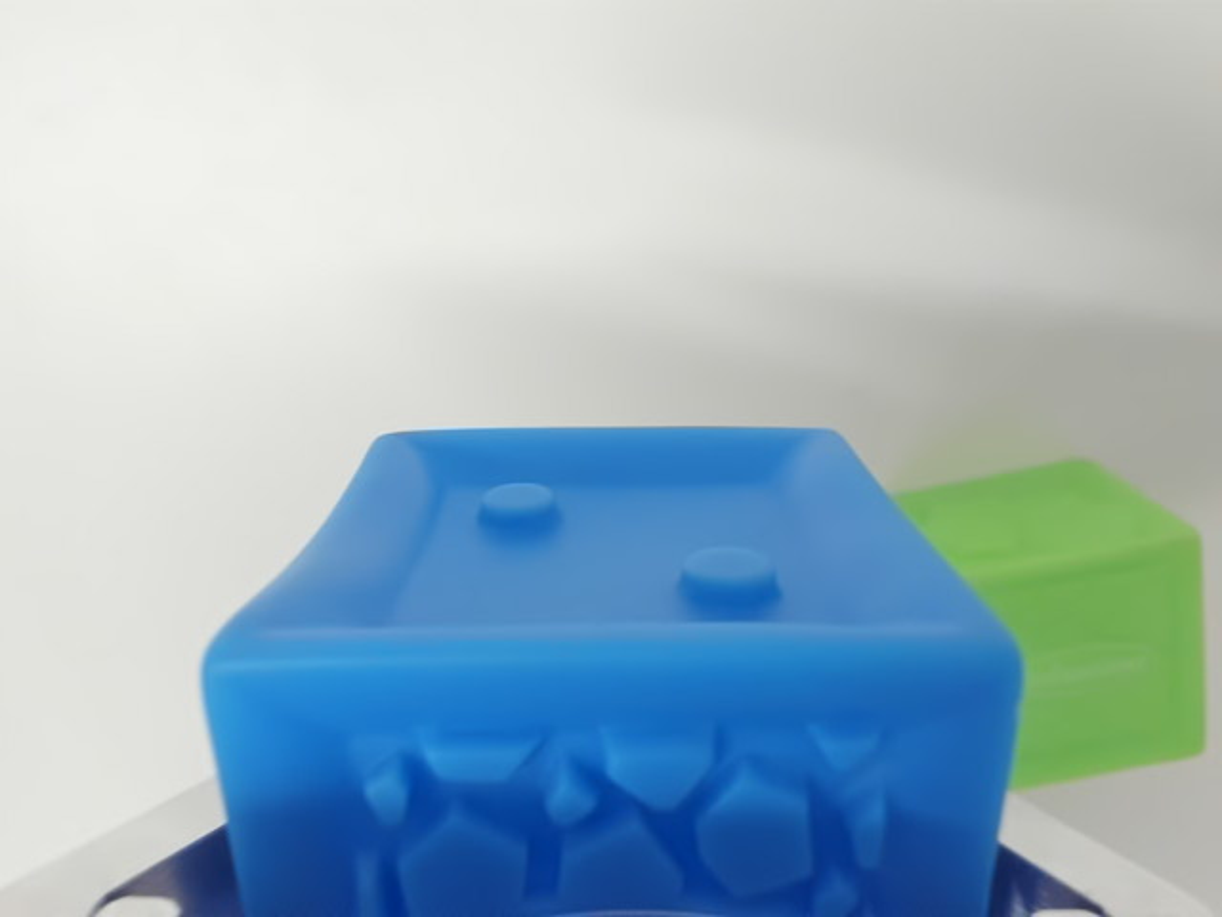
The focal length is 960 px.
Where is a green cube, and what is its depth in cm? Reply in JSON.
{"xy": [1083, 564], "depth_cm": 20.1}
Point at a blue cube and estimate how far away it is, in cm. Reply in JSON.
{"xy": [566, 669], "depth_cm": 6.7}
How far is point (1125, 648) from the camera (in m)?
0.21
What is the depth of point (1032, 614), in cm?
20.4
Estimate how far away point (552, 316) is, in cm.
23.7
